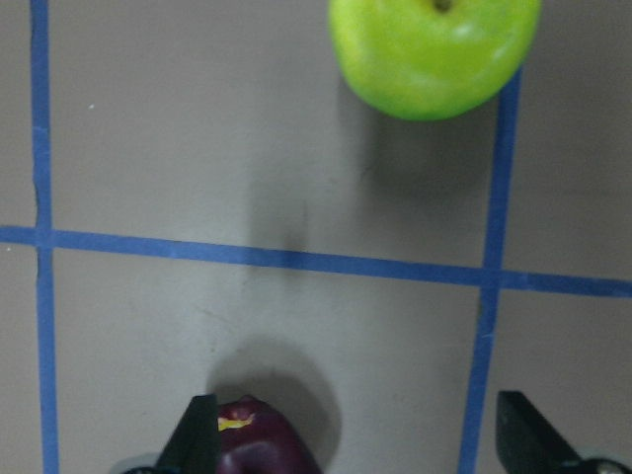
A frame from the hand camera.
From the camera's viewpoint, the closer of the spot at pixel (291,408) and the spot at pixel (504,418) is the spot at pixel (504,418).
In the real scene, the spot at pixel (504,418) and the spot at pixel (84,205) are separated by 0.22 meters, point to point.
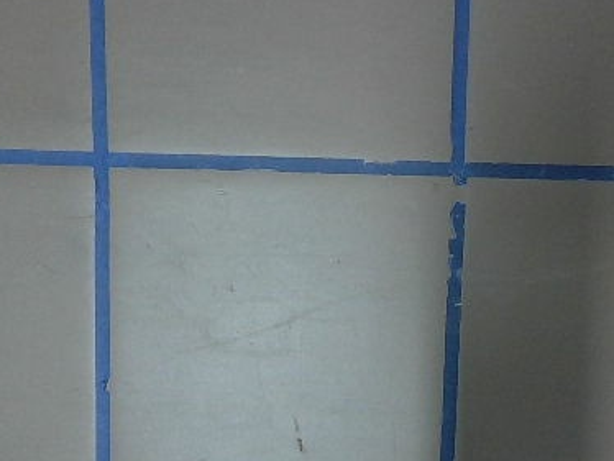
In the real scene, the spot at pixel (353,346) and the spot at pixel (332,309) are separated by 0.03 meters, point to point.
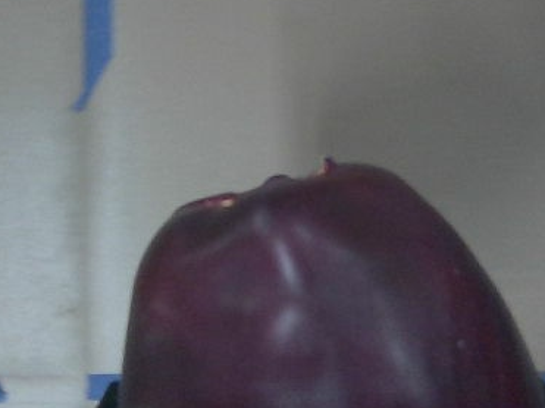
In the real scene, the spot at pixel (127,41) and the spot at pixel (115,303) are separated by 0.09 meters, point to point.
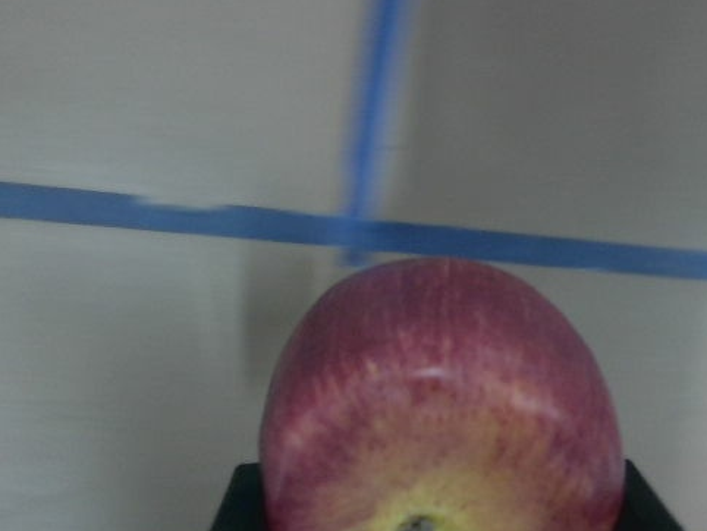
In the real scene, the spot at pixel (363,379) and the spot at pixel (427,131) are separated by 0.12 meters, point to point.
